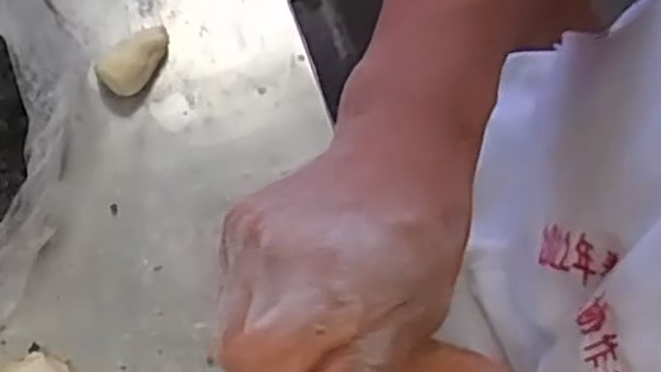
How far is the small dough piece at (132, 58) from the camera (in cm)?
48.7
